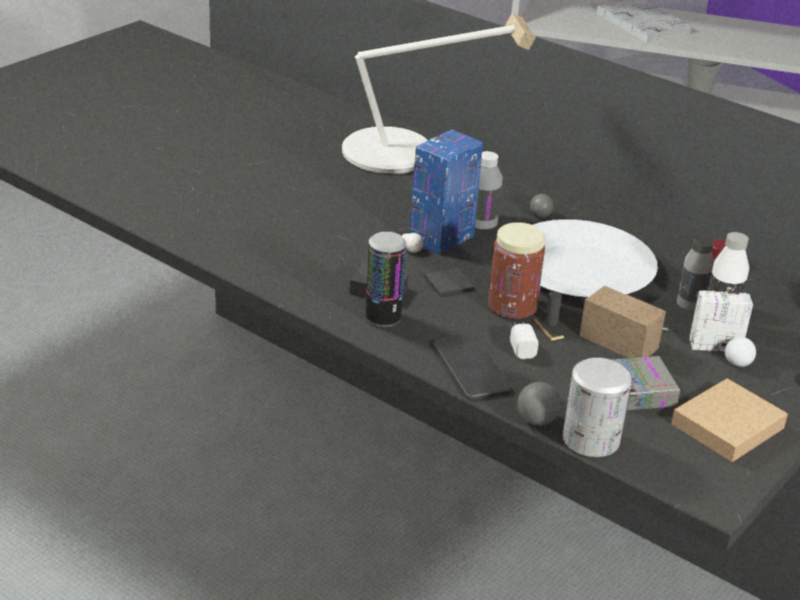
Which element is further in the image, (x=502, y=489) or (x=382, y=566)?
(x=502, y=489)

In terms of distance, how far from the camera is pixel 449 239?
7.058ft

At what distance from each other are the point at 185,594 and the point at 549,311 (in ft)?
3.641

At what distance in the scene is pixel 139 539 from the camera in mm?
2810

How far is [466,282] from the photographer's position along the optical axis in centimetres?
207.1

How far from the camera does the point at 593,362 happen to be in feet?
5.673

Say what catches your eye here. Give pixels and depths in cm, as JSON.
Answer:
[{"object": "box", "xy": [719, 319], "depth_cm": 193.4}]

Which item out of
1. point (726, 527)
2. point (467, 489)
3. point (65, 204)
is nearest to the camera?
point (726, 527)

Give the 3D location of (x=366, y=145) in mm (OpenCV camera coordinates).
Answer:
(-60, -277, 2422)

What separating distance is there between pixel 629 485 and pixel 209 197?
3.023ft

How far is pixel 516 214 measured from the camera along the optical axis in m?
2.275

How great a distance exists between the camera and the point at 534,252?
76.58 inches

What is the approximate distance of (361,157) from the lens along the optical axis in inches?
93.73

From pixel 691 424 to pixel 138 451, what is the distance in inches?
63.27

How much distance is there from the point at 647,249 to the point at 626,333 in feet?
0.930

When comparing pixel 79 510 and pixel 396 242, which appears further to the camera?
pixel 79 510

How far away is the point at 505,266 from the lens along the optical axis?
6.417ft

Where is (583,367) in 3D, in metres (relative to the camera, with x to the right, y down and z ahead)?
(0.233, 0.086, 1.718)
